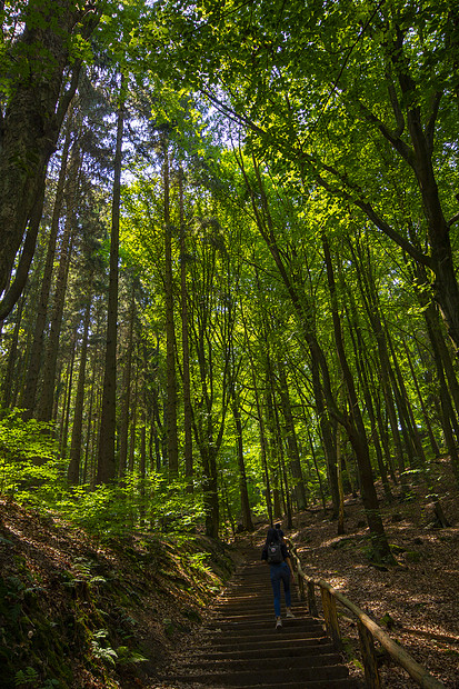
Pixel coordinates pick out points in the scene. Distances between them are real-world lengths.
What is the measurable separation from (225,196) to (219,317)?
6262 millimetres

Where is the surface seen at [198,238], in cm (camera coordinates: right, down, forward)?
(-139, -472, 1691)

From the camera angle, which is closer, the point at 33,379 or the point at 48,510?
the point at 48,510

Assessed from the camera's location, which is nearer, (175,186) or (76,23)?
(76,23)

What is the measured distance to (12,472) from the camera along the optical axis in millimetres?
6152

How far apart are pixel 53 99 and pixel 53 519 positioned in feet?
20.6

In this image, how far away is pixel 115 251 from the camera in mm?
12711

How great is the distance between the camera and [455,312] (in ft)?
18.7

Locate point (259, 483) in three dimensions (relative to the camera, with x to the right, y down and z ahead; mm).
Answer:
(2519, 11710, 31891)

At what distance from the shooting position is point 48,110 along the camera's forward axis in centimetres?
422

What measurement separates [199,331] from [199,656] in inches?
525

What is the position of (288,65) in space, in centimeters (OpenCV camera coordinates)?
(99, -469, 637)

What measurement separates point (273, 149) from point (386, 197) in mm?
3032

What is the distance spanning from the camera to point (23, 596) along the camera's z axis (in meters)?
3.52

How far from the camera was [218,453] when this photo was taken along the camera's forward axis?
17.5m

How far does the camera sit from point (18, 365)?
22.9m

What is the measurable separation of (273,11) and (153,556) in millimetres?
9492

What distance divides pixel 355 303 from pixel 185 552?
10.6 metres

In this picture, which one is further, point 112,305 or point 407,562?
point 112,305

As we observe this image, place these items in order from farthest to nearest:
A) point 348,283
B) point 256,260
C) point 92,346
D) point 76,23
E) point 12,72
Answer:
point 92,346 > point 256,260 > point 348,283 > point 76,23 > point 12,72

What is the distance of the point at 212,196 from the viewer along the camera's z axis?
16.2 metres

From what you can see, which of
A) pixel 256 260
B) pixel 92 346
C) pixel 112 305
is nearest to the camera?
pixel 112 305

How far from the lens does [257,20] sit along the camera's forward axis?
6.00 meters
